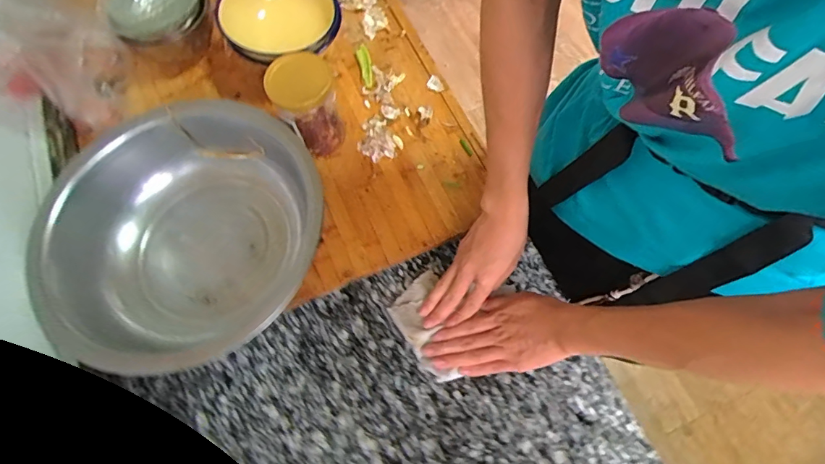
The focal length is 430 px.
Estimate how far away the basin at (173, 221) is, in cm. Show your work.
Edge pixels: (28, 237), (319, 237)
Real size ≈ 37.6 cm
Size in the image = 319 - 28 = 291 px
Distance from the camera = focal length * real size / size in the image = 430 * 37.6 / 291 = 55.6 cm
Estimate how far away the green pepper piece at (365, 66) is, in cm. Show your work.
Edge pixels: (360, 45), (371, 89)
Real size ≈ 7.5 cm
Size in the image = sqrt((371 - 360)^2 + (89 - 45)^2) = 45 px
Distance from the camera = focal length * real size / size in the image = 430 * 7.5 / 45 = 71.7 cm
